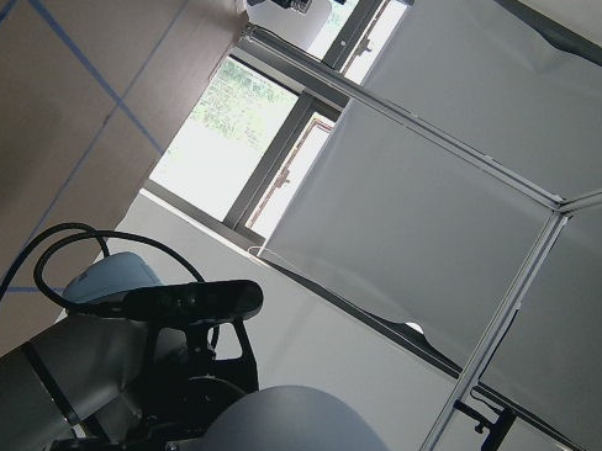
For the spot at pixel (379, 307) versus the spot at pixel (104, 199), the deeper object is the spot at pixel (379, 307).
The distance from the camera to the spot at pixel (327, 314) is 2.50 m.
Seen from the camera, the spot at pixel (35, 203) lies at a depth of 0.95 m.
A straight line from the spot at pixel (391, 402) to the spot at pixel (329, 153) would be 1.13 m long.
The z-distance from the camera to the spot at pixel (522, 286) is 1.37 m.
